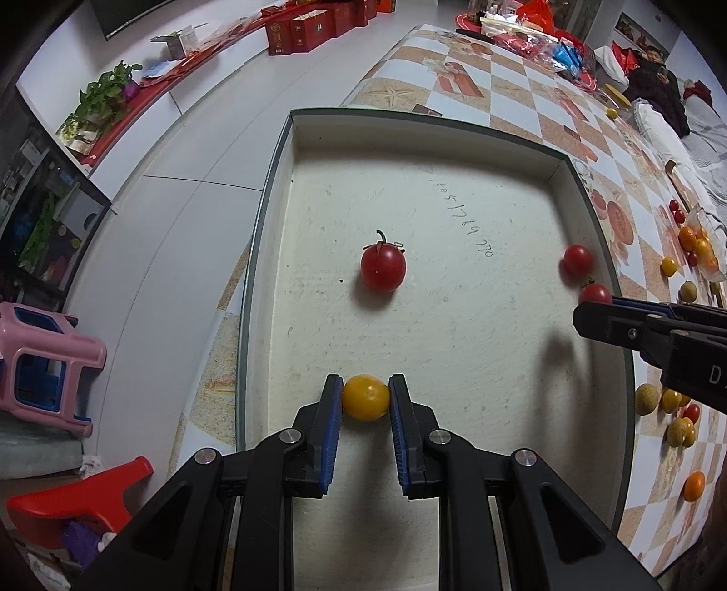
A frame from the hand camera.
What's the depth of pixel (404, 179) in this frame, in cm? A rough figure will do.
17cm, roughly.
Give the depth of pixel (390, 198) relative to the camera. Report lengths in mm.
161mm.
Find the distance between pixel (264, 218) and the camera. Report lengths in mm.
Pixel (264, 218) sits about 122mm away.
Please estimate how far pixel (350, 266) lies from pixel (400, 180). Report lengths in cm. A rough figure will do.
The distance is about 7cm.
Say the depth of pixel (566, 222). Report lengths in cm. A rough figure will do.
17cm, roughly.
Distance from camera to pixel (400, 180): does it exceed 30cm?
no
